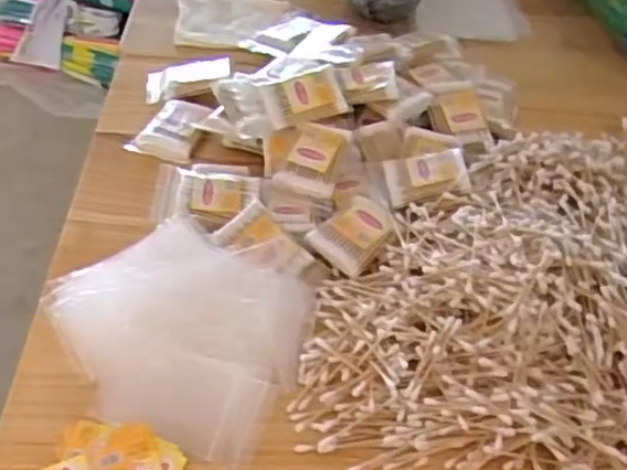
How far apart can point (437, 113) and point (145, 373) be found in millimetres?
382

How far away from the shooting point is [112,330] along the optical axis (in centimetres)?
51.7

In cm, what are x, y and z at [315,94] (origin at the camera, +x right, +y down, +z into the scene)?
(0.1, -13.1, 68.2)

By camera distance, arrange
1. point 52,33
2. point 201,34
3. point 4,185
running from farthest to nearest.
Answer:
point 52,33 → point 4,185 → point 201,34

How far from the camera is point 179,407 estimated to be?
1.666ft

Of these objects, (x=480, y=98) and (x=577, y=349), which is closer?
(x=577, y=349)

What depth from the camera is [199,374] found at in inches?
20.34

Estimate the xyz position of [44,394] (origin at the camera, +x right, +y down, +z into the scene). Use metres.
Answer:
(-0.187, 0.111, 0.505)

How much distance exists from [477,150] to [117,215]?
13.19 inches

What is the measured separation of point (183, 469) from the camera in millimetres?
480

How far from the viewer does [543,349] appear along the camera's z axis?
544 millimetres

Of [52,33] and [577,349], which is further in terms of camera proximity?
[52,33]

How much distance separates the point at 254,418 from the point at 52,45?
134.5 centimetres

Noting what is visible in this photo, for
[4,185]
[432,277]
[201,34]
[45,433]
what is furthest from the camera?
[4,185]

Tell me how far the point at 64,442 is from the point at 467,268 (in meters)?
0.315

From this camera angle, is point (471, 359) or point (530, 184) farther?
point (530, 184)

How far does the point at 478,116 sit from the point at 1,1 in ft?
4.458

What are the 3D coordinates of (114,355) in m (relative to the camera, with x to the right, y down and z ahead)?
(-0.141, 0.085, 0.513)

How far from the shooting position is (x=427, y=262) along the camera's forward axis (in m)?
0.575

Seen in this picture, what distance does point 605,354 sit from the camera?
0.538 metres

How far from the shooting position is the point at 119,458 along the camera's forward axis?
47.5cm

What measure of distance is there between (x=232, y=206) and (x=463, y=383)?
0.804 ft

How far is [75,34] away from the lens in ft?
5.249
